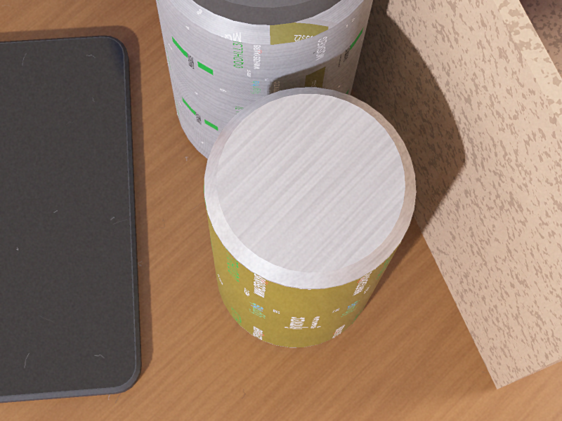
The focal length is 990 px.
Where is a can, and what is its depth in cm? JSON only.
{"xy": [305, 212], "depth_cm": 30.0}
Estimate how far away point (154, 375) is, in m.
0.406
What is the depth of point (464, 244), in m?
0.376
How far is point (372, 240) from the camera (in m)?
0.298
